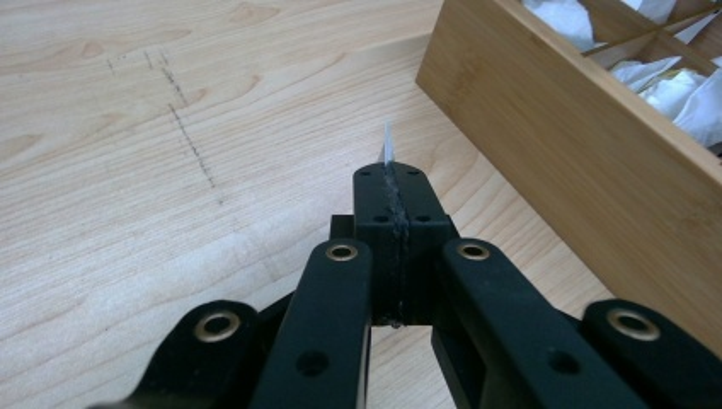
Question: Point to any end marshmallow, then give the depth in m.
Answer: Not in the image

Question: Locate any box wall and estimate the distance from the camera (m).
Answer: 579,144, 0.171 meters

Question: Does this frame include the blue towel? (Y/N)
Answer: N

